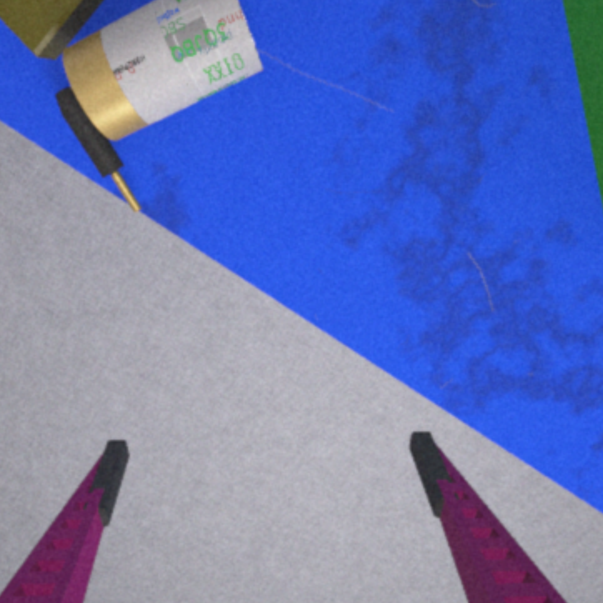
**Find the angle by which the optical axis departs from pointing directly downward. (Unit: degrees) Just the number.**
23

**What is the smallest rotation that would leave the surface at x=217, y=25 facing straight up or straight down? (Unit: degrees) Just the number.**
1

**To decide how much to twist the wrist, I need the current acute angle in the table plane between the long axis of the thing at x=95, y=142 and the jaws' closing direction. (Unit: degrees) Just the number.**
64

